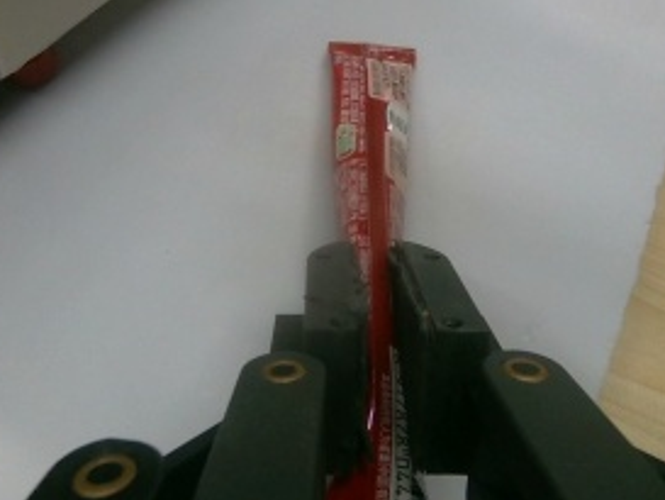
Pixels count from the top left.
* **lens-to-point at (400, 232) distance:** 11.5 centimeters.
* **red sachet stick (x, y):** (369, 162)
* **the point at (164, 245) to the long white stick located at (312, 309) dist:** Not in view.
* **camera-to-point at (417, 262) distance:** 9.4 centimeters.
